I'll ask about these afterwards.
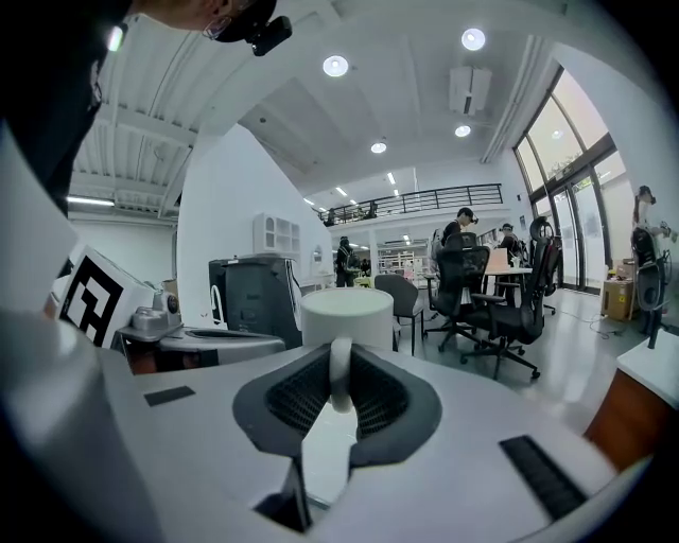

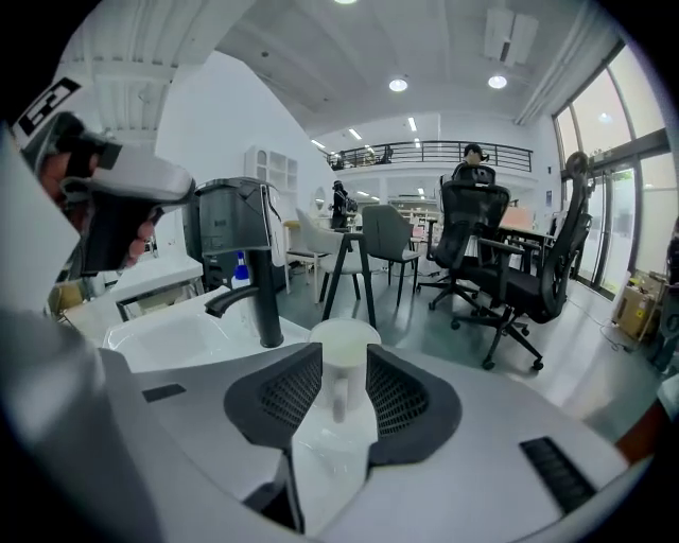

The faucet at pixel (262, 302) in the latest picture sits 24 cm from the camera.
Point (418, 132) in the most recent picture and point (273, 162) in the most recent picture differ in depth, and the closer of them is point (273, 162) in the most recent picture.
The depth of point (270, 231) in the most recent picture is 132 cm.
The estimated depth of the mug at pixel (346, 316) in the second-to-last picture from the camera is 10 cm.
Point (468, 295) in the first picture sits 122 cm from the camera.
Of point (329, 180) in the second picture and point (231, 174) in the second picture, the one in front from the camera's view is point (231, 174) in the second picture.
